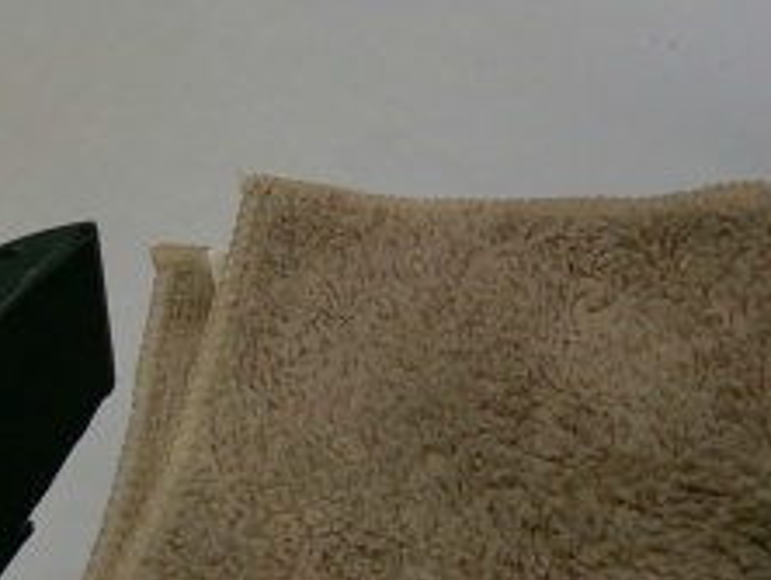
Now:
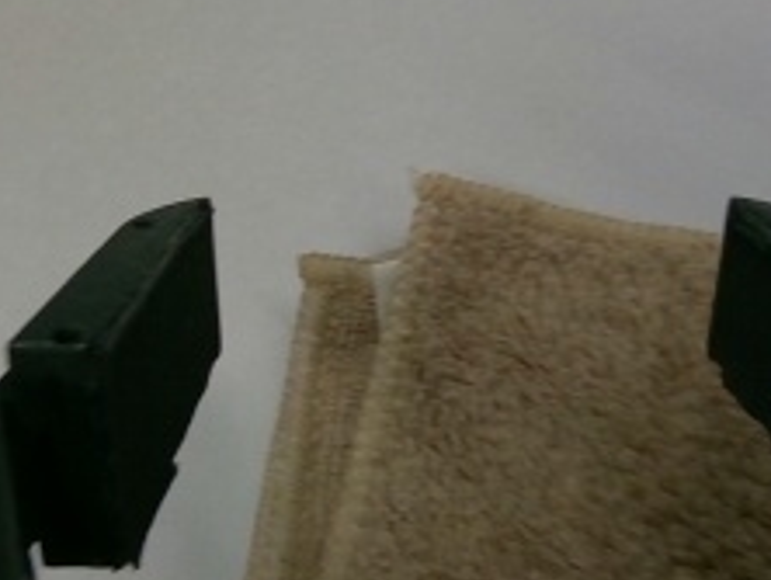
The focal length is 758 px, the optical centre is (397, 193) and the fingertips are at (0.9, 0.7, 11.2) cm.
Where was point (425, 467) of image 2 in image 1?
[243, 401]
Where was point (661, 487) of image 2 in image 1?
[419, 393]
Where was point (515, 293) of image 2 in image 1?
[323, 262]
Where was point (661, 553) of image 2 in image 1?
[416, 443]
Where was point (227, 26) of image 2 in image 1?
[141, 97]
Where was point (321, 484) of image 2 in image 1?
[163, 424]
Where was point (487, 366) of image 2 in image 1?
[297, 320]
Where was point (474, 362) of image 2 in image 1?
[286, 318]
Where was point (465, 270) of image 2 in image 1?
[282, 247]
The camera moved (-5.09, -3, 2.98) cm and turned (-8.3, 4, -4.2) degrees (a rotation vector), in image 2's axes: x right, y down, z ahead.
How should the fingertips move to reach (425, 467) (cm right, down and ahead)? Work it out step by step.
Same point in image 1: (243, 401)
Lens distortion: small
With the camera's turn undone = (243, 401) rotated by (8.3, -4, 4.2) degrees = (181, 276)
Disparity in x = 181 - 425 = -244 px
Pixels from centre = 181 - 397 = -216 px
Depth = (focal length * move right - pixels from centre * move ahead) / disparity = (758 * (-5.09) - (-216) * 2.98) / (-244) = (-3858.22 - (-643.68)) / (-244) = -3214.54 / (-244) = 13.2 cm
Right of the camera = (x - centre x) * depth / focal length = (425 - 397) * 13.2 / 758 = 0.5 cm
Down from the camera = (y - centre y) * depth / focal length = (467 - 193) * 13.2 / 758 = 4.8 cm
From the fingertips = (right, down, depth) - fingertips = (0.5, 4.8, 13.2) - (0.9, 0.7, 11.2) = (-0.4, 4.1, 2.0) cm
If I closed now, would that point be between the fingertips? no
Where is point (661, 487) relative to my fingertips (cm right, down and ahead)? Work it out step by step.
Same point in image 1: (419, 393)
Lens distortion: small
With the camera's turn undone = (419, 393) rotated by (8.3, -4, 4.2) degrees = (356, 278)
Disparity in x = 356 - 661 = -305 px
Pixels from centre = 356 - 397 = -41 px
Depth = (focal length * move right - pixels from centre * move ahead) / disparity = (758 * (-5.09) - (-41) * 2.98) / (-305) = (-3858.22 - (-122.18)) / (-305) = -3736.04 / (-305) = 12.2 cm
Right of the camera = (x - centre x) * depth / focal length = (661 - 397) * 12.2 / 758 = 4.2 cm
Down from the camera = (y - centre y) * depth / focal length = (487 - 193) * 12.2 / 758 = 4.7 cm
From the fingertips = (right, down, depth) - fingertips = (4.2, 4.7, 12.2) - (0.9, 0.7, 11.2) = (3.3, 4.0, 1.0) cm
If I closed now, would that point be between the fingertips? no
